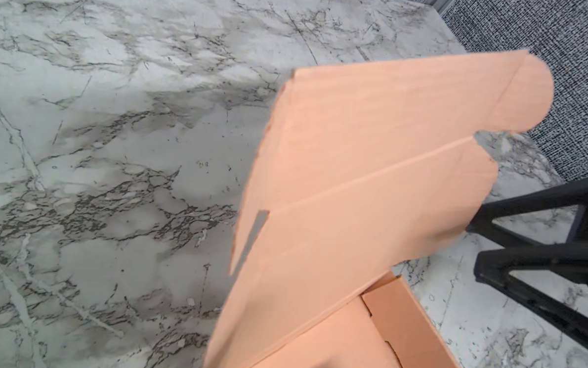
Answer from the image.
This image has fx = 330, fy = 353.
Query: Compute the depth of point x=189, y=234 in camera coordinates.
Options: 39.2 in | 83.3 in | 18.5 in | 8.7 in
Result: 8.7 in
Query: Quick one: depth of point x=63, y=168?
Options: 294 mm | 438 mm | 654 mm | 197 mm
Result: 197 mm
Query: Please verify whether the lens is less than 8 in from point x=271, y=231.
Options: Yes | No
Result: Yes
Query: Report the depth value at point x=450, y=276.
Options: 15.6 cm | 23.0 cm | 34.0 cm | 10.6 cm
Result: 34.0 cm
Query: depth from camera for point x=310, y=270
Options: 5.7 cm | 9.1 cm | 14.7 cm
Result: 14.7 cm
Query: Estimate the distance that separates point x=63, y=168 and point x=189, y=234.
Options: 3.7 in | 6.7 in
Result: 3.7 in
